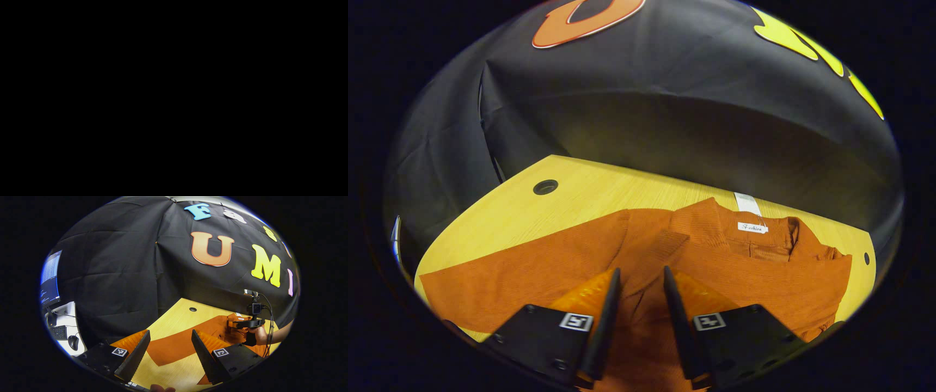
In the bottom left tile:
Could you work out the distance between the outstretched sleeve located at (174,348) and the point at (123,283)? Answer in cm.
I get 57.0 cm.
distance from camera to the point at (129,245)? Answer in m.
I'd estimate 0.473 m.
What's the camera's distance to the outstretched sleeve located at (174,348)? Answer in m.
It's 0.268 m away.
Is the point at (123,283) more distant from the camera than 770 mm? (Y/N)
N.
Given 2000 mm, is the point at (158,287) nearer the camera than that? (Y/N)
Y.
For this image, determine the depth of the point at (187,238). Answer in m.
It's about 0.511 m away.
